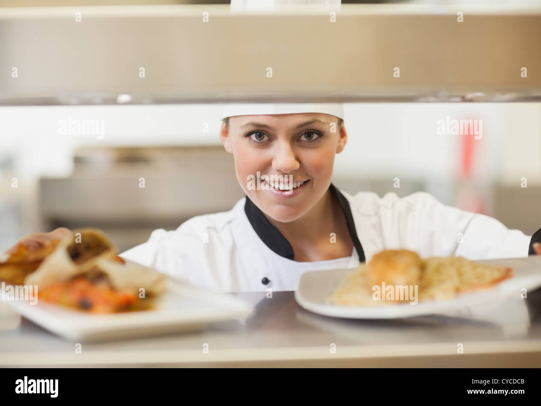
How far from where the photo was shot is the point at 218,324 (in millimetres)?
471

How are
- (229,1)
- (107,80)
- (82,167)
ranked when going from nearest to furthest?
(107,80)
(229,1)
(82,167)

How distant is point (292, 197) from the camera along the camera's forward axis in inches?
32.3

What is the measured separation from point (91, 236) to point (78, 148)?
1.34 metres

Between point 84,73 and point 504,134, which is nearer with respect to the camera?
point 84,73

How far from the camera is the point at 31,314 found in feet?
1.45

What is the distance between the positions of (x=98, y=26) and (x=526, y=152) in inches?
63.2

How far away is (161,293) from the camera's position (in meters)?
0.50

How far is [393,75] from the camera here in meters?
0.42

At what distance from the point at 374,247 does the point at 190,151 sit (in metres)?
0.99

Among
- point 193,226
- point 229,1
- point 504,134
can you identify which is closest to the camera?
point 229,1

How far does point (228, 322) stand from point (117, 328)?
0.12m

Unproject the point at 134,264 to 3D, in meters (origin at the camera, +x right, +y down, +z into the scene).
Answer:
(-0.17, 0.08, 0.53)

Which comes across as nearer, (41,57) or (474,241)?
(41,57)

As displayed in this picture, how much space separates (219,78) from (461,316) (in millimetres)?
379

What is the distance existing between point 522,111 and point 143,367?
66.8 inches

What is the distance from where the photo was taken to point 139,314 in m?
0.43

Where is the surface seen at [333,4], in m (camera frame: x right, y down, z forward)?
(0.07, -0.22, 0.47)

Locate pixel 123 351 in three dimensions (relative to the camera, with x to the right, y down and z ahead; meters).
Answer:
(-0.14, 0.14, 0.40)

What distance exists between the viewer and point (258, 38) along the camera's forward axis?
1.35 feet

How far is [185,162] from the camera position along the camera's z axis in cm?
177

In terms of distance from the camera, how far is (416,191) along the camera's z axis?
1352 mm

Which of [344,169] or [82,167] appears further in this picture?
[82,167]
